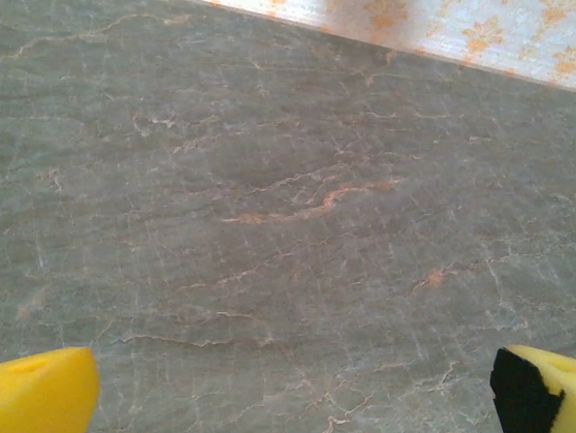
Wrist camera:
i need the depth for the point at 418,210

About 38.8 cm

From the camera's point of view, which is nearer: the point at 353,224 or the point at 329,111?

The point at 353,224

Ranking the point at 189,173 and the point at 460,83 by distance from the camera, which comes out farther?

The point at 460,83

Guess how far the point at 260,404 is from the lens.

About 25.9 cm

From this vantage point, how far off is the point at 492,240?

About 38.9 cm

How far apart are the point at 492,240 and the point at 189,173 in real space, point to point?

About 29.0 cm

